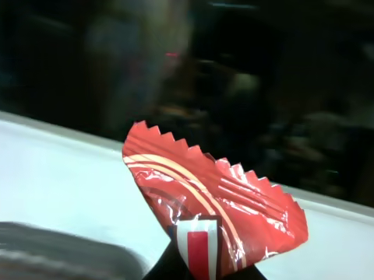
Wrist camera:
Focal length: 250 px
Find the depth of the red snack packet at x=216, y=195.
7.4 centimetres

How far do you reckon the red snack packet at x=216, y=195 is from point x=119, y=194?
57.0 centimetres

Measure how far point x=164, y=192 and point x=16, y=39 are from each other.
70.1 centimetres

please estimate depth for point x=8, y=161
60.7 centimetres

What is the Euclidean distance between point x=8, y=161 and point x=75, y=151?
16.1 centimetres

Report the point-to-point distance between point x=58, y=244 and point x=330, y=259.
63.3 centimetres

